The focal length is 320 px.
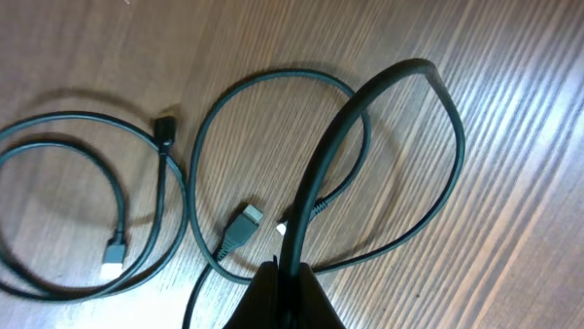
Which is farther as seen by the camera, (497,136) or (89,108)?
(497,136)

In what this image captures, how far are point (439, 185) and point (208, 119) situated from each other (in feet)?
0.642

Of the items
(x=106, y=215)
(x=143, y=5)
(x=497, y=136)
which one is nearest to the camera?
(x=143, y=5)

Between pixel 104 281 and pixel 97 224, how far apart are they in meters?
0.050

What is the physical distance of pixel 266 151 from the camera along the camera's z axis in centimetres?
24.5

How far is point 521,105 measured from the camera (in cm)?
25.9

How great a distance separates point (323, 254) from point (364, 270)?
4.1cm

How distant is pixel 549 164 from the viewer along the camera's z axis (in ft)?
0.893

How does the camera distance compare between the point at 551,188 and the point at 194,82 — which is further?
the point at 551,188

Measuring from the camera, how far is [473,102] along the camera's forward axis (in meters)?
0.254

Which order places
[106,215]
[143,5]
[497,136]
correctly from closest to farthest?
[143,5], [106,215], [497,136]

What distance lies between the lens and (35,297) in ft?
0.818

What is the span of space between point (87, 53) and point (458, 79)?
0.909 feet

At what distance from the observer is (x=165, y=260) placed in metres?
0.253

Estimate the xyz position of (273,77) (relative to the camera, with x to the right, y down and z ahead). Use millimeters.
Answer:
(-14, -64, 232)

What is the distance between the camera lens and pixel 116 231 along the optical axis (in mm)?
244

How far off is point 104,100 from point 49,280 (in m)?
0.153

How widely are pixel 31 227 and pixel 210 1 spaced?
0.219 meters

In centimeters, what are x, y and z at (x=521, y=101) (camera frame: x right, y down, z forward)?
(18.7, -5.1, 25.8)

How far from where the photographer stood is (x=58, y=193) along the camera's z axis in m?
0.235

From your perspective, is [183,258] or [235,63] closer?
[235,63]

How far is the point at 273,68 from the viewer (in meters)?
0.233

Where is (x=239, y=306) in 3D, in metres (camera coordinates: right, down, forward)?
(-0.011, 0.030, 0.067)
